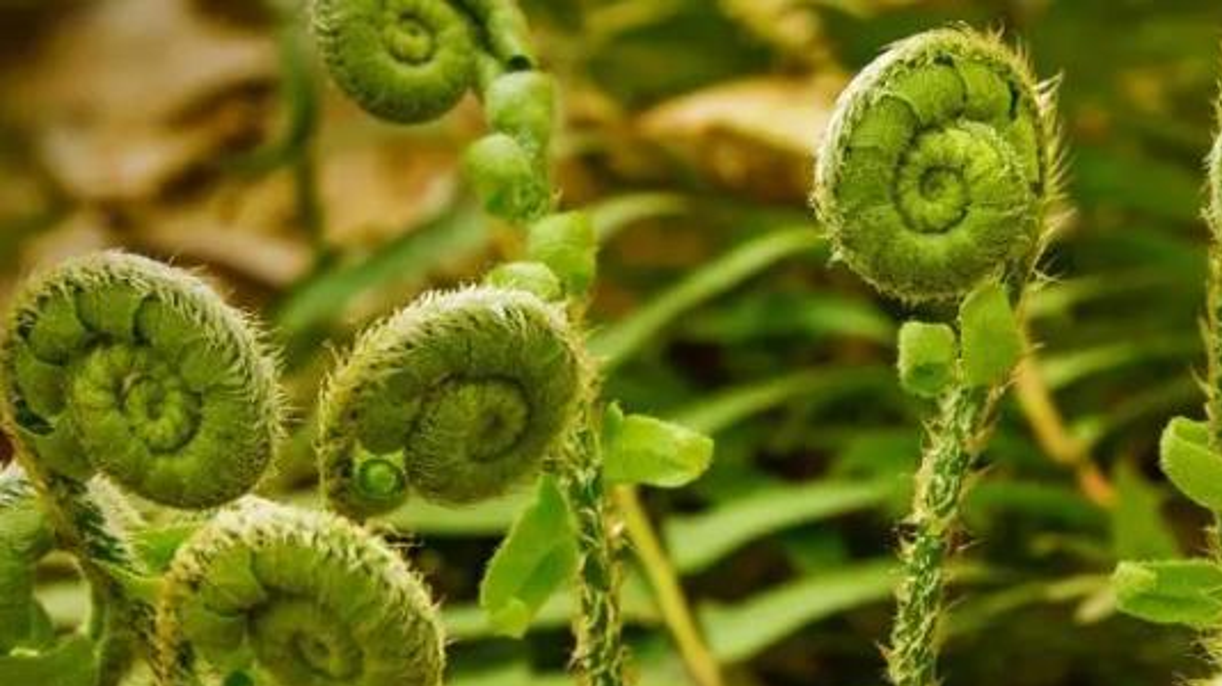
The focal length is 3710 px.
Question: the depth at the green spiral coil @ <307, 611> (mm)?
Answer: The green spiral coil @ <307, 611> sits about 318 mm away.

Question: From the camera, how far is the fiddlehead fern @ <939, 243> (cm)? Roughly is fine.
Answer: Roughly 34 cm.

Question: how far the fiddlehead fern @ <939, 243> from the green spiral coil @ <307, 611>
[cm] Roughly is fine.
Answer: The distance is about 7 cm.

